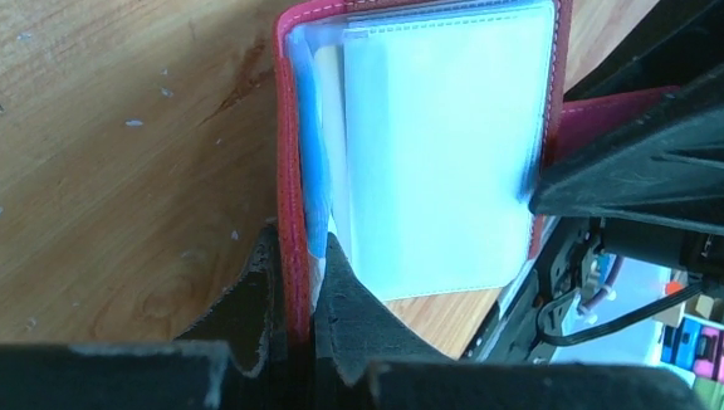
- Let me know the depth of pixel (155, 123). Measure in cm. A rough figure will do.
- 12 cm
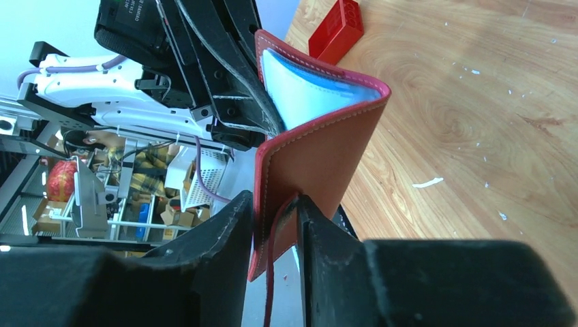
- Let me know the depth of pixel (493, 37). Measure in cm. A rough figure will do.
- 25 cm
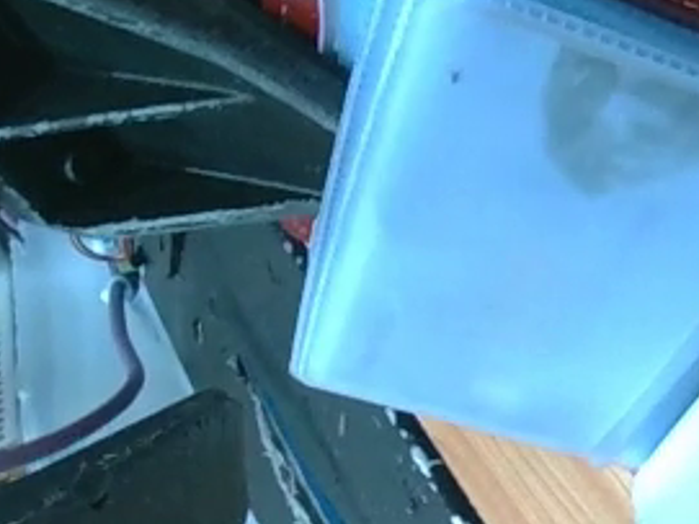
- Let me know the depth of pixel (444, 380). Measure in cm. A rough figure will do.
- 16 cm
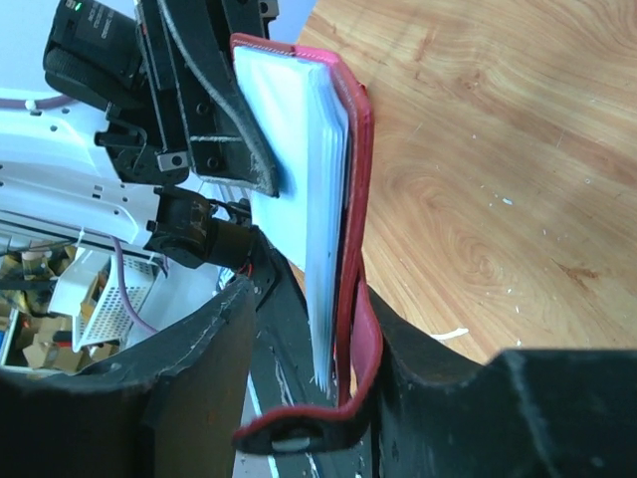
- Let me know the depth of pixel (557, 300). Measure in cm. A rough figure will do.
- 26 cm
